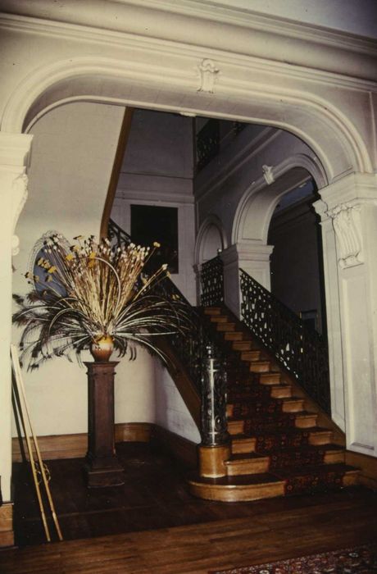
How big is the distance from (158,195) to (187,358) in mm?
6091

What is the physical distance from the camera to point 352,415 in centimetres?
507

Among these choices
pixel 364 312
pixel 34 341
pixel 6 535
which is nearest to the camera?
pixel 6 535

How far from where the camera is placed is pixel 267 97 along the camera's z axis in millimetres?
4832

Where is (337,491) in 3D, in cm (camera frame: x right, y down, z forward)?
(140, 192, 481)

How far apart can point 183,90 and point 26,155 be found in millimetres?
1563

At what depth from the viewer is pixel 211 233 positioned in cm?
1102

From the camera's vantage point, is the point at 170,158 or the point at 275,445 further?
the point at 170,158

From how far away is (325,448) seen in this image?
213 inches

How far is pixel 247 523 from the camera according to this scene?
3.91 m

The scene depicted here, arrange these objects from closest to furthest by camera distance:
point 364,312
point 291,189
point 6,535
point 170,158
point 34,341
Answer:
point 6,535 < point 364,312 < point 34,341 < point 291,189 < point 170,158

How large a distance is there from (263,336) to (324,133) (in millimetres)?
3638

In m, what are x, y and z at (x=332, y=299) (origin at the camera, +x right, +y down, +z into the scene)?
(1.54, 0.14, 5.47)

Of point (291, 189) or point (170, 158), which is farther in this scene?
point (170, 158)

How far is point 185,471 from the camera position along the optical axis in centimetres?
584

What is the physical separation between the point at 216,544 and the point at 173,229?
8.75 meters

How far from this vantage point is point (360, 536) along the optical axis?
3564mm

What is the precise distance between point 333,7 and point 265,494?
4.54 metres

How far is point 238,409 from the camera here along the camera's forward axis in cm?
602

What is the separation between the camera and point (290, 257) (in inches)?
506

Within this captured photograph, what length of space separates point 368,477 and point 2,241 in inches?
155

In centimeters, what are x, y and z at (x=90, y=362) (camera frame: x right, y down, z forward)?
(-106, 82, 552)

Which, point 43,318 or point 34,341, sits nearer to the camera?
point 43,318
